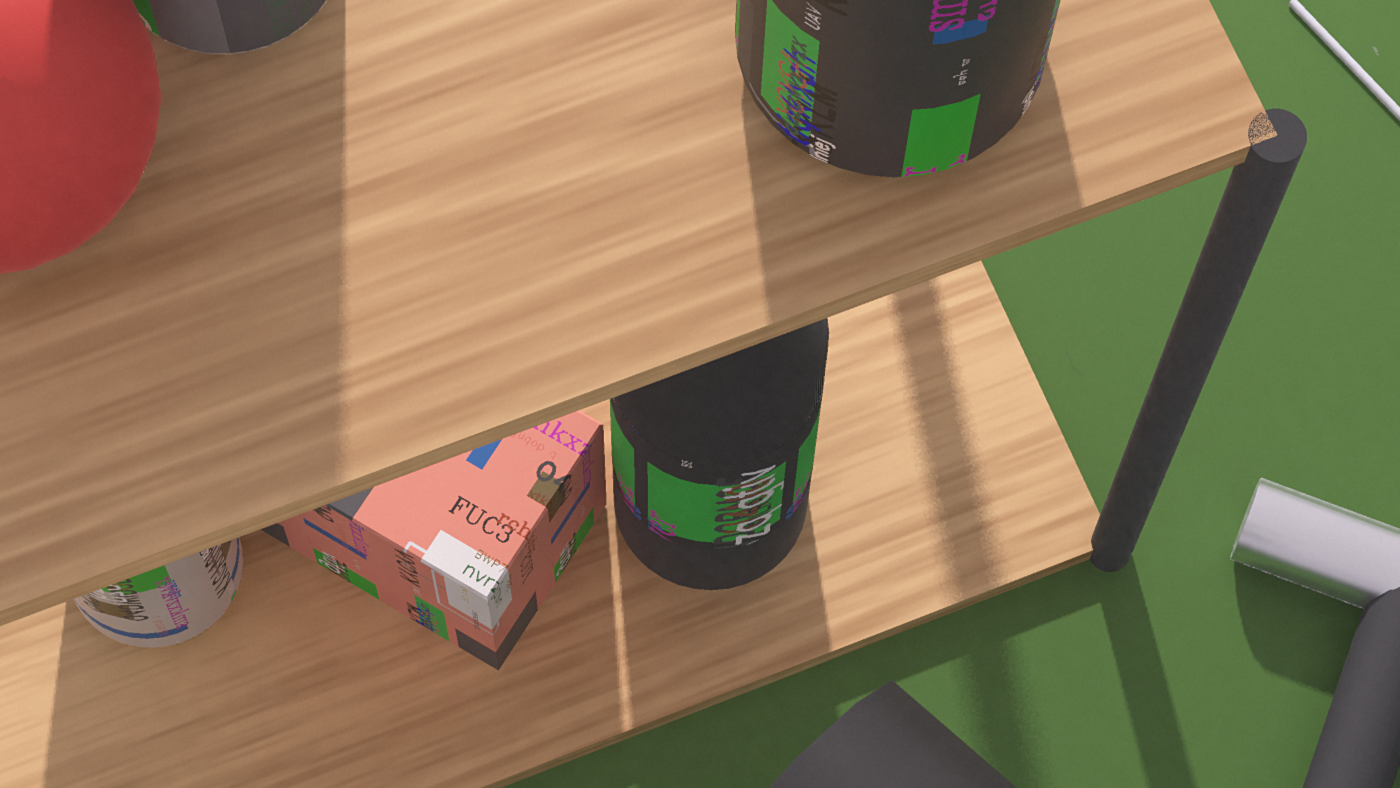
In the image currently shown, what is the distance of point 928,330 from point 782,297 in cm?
32.1

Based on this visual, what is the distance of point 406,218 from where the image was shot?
763mm

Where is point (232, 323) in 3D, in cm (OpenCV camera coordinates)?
(-10.3, -1.6, 75.4)

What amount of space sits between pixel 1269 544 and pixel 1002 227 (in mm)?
303

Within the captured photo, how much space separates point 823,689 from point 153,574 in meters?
0.210

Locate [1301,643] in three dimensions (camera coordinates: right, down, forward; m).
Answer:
(0.185, 0.077, 1.050)

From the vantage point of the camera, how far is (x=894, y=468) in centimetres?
105.8

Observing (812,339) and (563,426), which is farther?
(563,426)

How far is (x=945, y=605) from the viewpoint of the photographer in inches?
41.05

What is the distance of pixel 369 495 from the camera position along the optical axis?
38.42 inches

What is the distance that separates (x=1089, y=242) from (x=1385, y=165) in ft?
0.331

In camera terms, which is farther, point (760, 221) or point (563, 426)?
point (563, 426)

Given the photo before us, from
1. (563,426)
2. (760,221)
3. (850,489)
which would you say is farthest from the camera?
(850,489)

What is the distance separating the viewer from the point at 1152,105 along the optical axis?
77.5 centimetres

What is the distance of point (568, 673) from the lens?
1.034m

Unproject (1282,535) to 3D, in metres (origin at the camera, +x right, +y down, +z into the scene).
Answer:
(0.176, 0.043, 1.035)

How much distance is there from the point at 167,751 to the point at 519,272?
320 mm

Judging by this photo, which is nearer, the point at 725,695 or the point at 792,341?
the point at 792,341

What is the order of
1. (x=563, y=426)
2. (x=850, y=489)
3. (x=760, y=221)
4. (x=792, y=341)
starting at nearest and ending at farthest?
(x=760, y=221)
(x=792, y=341)
(x=563, y=426)
(x=850, y=489)

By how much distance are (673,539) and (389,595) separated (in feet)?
0.297

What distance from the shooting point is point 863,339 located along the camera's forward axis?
1073 mm

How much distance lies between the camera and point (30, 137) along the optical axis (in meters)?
0.702

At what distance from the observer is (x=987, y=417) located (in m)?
1.064
